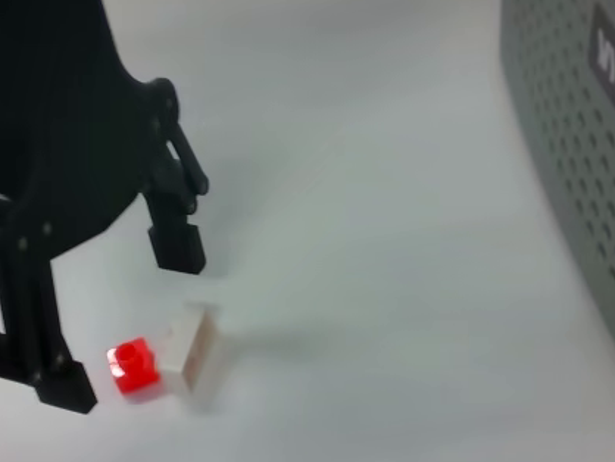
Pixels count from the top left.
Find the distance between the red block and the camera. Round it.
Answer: 33 centimetres
